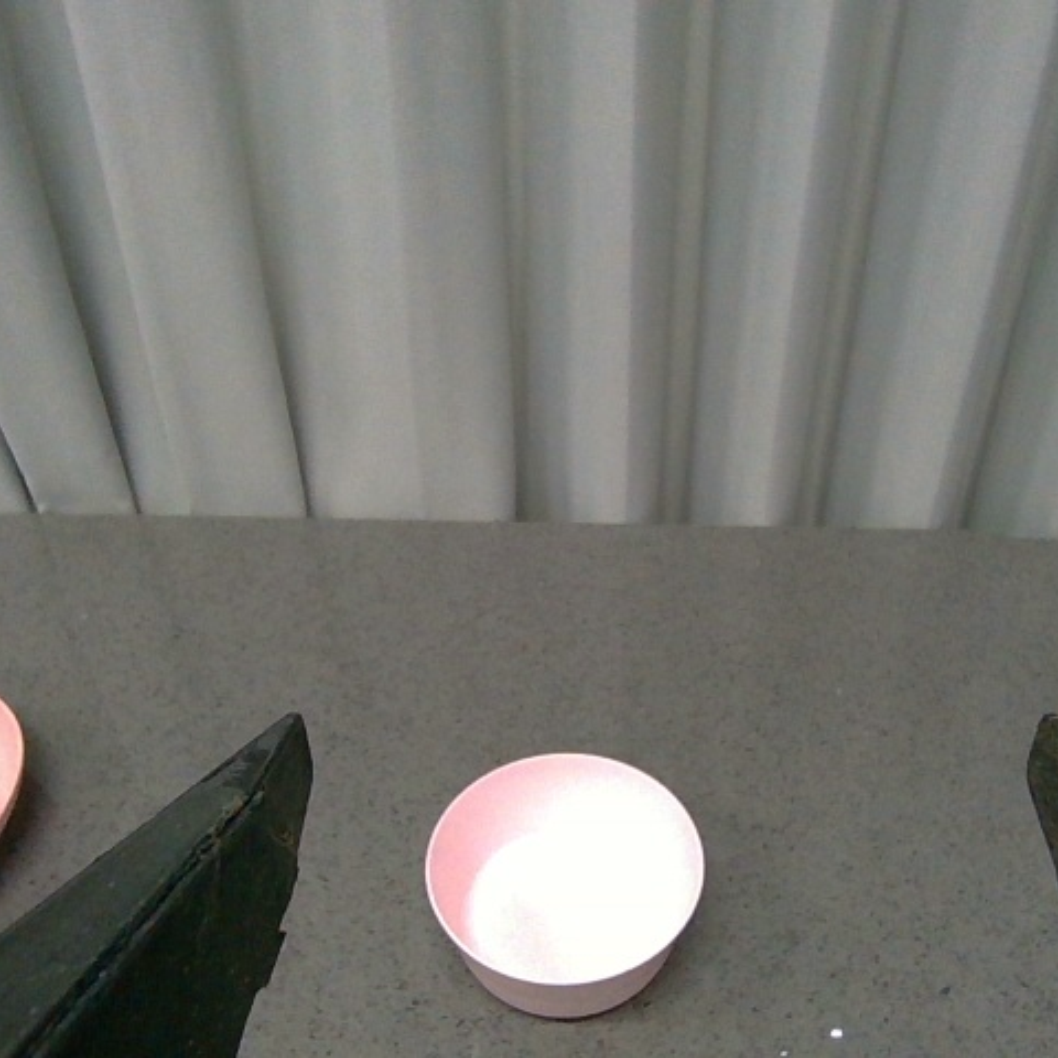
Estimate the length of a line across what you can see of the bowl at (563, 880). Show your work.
Actual size ≈ 12.1 cm
Edges: (487, 988), (634, 768)
Size in pixels = √((634 - 487)² + (988 - 768)²) = 265 px
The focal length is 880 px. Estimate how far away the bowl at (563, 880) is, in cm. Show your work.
Distance = focal length · actual size / size in pixels = 880 · 12.1 / 265 = 40.2 cm
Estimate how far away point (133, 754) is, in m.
0.498
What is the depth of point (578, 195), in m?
0.605
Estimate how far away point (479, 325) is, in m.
0.642
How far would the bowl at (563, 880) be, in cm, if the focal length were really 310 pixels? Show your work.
Distance = focal length · actual size / size in pixels = 310 · 12.1 / 265 = 14.2 cm
